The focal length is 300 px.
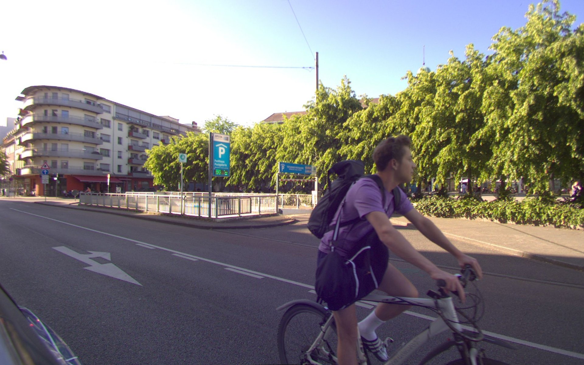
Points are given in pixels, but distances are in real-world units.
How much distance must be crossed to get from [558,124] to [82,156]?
2445 inches

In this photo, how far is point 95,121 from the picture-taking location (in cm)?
5699

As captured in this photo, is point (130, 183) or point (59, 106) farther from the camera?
point (130, 183)

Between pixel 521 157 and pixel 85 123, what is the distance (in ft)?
203

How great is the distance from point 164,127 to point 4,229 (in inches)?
2700

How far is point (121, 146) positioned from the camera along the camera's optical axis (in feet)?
207

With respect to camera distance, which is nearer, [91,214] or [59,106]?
[91,214]

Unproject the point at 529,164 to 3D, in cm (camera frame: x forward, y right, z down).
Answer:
(1353, 1077, -76)

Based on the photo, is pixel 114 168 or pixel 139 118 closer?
pixel 114 168

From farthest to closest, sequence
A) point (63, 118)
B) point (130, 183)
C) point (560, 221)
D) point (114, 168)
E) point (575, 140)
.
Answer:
point (130, 183)
point (114, 168)
point (63, 118)
point (560, 221)
point (575, 140)

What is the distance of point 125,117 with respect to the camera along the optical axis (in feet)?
209

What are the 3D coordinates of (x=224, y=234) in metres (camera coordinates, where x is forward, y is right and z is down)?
(11.08, -2.30, 1.87)

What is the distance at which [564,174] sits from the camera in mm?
11046

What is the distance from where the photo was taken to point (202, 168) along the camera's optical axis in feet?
108

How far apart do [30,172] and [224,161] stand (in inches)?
2097

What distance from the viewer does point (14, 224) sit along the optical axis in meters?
12.9

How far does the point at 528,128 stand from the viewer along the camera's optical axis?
10260mm

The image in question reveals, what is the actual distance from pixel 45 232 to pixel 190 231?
4893 mm

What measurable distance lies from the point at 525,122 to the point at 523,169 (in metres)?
1.81

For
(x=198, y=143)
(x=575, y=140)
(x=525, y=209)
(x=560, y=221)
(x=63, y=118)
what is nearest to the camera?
(x=575, y=140)

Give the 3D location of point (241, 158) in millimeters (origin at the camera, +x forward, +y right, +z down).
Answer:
(29370, -4404, -2180)

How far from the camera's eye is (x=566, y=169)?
10.6 m

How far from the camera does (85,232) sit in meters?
10.5
